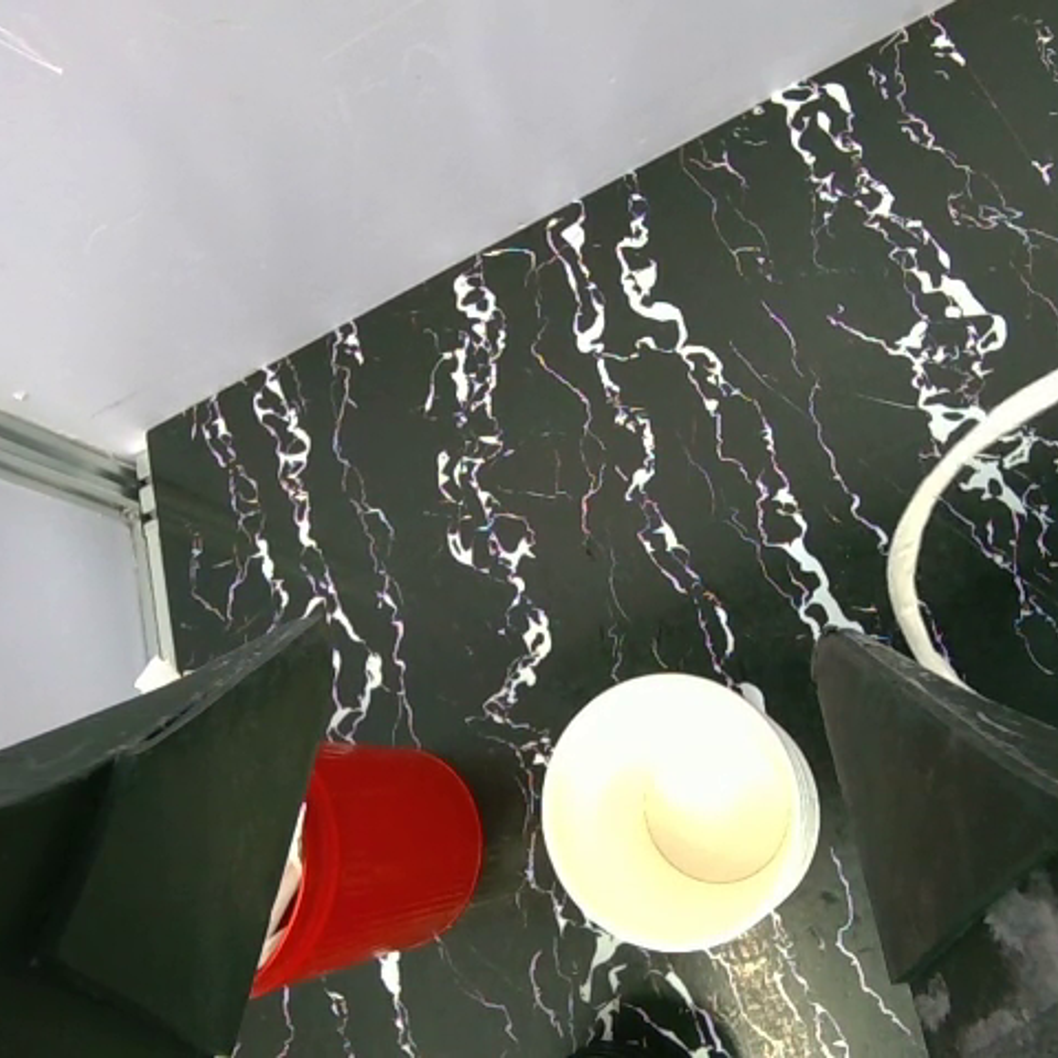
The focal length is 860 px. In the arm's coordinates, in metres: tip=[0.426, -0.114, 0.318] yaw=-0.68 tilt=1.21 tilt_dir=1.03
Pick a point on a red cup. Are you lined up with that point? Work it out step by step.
Red cup: at (391, 838)
Where the gripper would land if lowered straight down: (781, 764)
Error right in the picture ≈ -0.163 m
Error up in the picture ≈ -0.037 m
Picture right, in the arm's axes = (cos(yaw), sin(yaw)) = (cos(-0.68), sin(-0.68)) = (0.778, -0.629)
Picture up, in the arm's axes = (-sin(yaw), cos(yaw)) = (0.629, 0.778)
Move = error right * picture right + error up * picture up = -0.163 * (0.778, -0.629) + (-0.037) * (0.629, 0.778) = (-0.150, 0.074) m
New position = tip + move = (0.426, -0.114) + (-0.150, 0.074) = (0.276, -0.040) m
Length of the move = sqrt((-0.150)^2 + 0.074^2) = 0.167 m
Lined up (within 0.02 m)? 0.167 >= 0.02, so no
